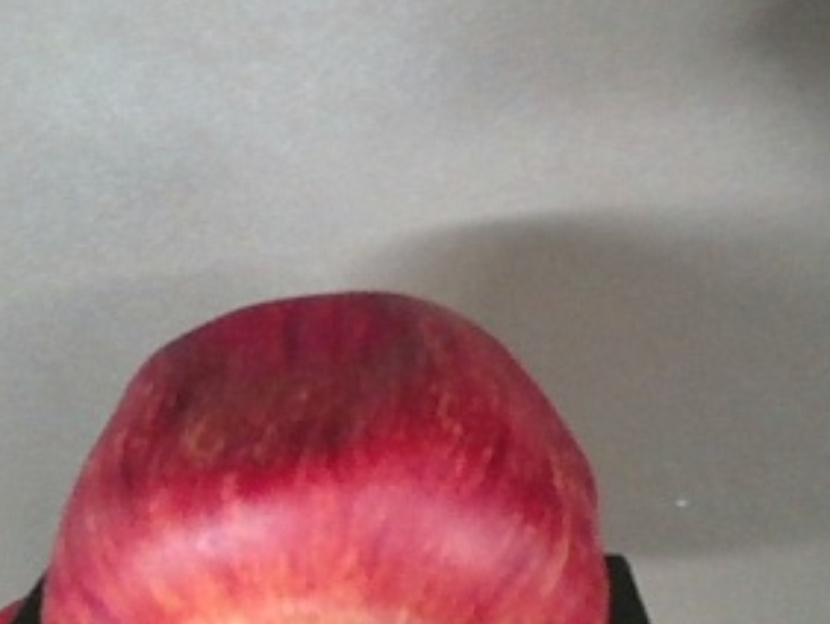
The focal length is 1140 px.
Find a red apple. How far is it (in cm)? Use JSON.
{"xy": [325, 610], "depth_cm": 11.5}
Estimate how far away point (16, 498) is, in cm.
24.4
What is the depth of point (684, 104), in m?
0.20
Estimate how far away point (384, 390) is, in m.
0.12
